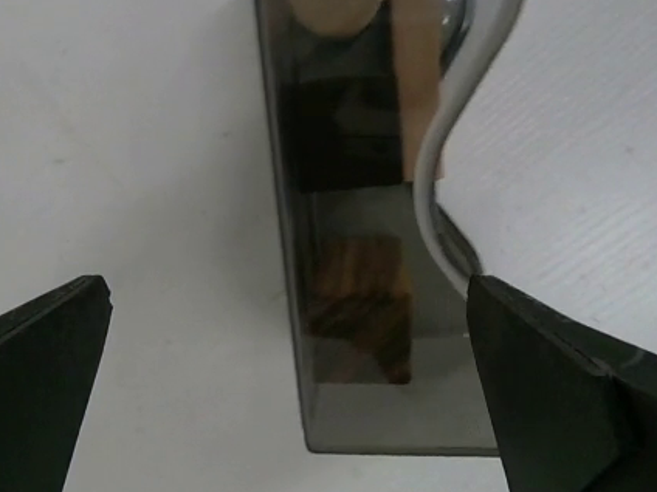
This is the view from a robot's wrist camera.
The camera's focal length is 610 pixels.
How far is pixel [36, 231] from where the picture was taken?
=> 23.4 cm
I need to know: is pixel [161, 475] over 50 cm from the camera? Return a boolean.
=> false
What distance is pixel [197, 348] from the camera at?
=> 24.8 cm
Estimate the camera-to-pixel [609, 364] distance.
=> 9.1 cm
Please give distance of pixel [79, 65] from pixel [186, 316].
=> 10.4 cm
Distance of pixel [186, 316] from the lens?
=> 24.3 cm
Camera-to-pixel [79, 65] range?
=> 21.6 cm
